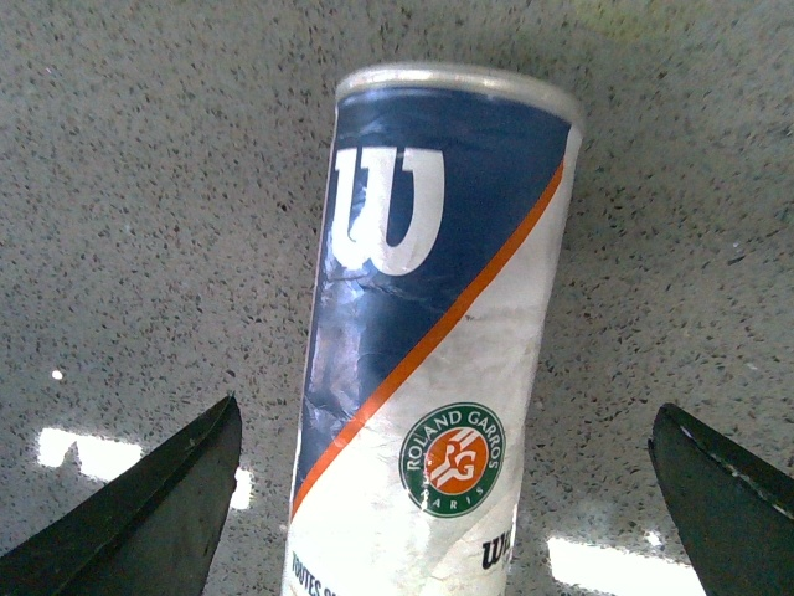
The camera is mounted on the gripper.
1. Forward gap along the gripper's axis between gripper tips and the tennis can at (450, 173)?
3.5 centimetres
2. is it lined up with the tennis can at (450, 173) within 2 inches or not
yep
